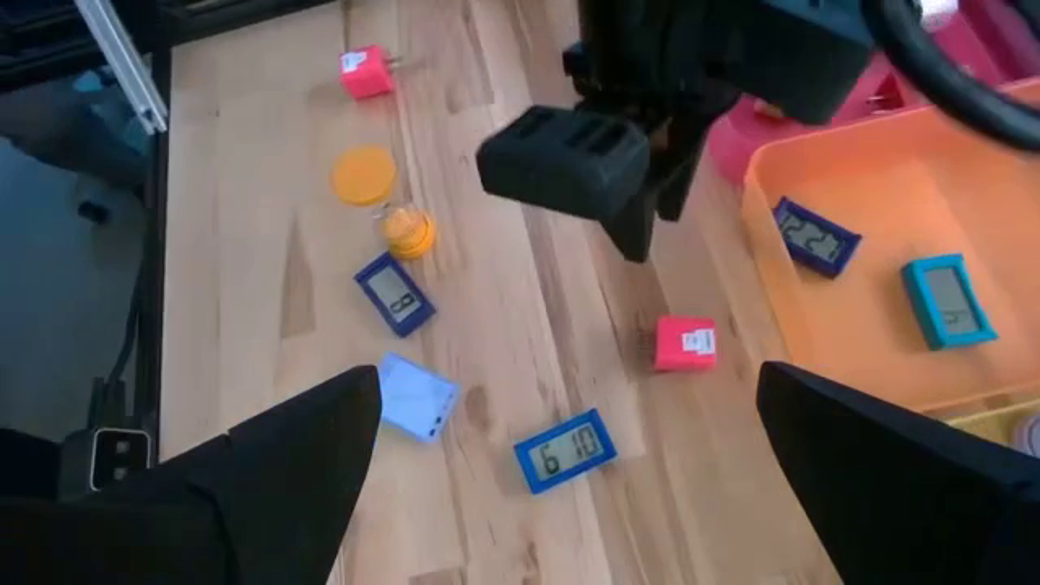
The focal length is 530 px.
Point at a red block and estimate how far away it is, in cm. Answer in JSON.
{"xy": [684, 333], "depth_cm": 34.9}
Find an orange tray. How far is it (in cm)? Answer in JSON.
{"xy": [918, 186], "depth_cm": 39.6}
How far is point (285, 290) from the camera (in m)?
0.435
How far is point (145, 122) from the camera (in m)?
0.507
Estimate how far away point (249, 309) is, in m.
0.433
